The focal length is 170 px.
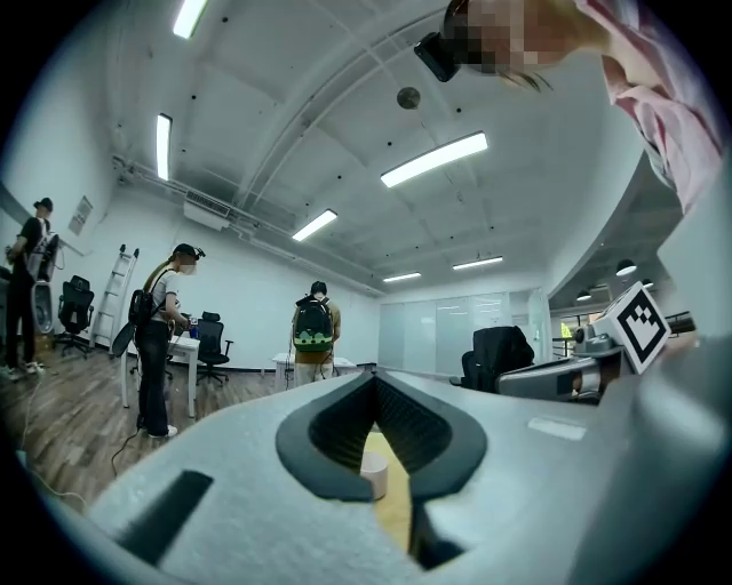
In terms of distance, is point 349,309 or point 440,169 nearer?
point 440,169

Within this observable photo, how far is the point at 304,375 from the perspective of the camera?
4.445 ft

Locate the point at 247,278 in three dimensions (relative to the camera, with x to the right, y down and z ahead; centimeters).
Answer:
(-265.3, -28.4, 332.5)

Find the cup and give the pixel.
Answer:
(374, 471)

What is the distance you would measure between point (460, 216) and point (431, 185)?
114.3cm

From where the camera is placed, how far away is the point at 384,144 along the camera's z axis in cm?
200.8

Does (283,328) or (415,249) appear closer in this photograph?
(283,328)

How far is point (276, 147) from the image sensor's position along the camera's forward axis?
1793 mm

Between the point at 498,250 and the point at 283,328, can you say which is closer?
the point at 283,328

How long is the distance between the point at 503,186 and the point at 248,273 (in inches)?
213.34

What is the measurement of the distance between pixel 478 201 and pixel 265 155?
3817mm

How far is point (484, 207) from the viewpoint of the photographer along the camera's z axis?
296.7 cm

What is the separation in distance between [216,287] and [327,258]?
2.809 metres

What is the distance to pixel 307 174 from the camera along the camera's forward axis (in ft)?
8.173

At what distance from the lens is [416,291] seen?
5.516 meters

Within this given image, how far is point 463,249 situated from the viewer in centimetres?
446.0

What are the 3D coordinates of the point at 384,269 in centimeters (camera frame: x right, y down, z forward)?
(53.9, -74.8, 577.2)

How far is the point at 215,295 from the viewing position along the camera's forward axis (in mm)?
2772
